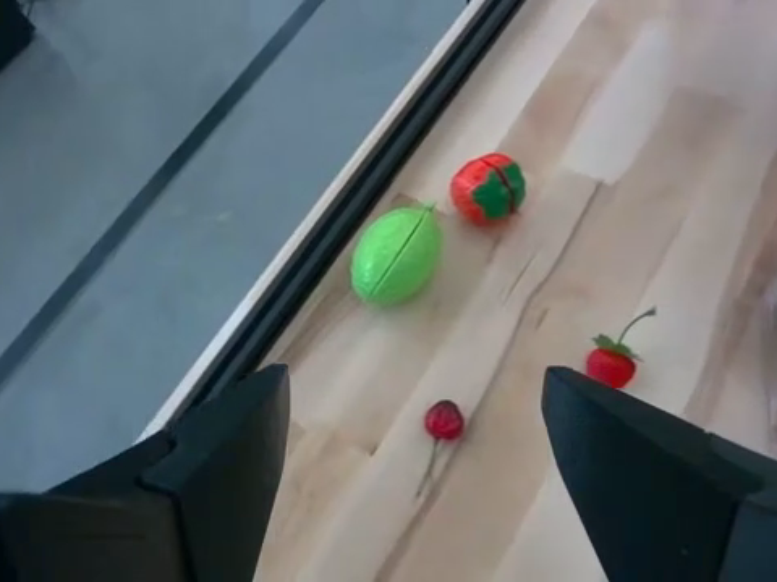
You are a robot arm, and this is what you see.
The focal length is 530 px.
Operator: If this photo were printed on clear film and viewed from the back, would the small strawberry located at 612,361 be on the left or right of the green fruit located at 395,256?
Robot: left
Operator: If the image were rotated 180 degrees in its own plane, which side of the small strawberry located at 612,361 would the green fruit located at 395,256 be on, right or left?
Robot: right
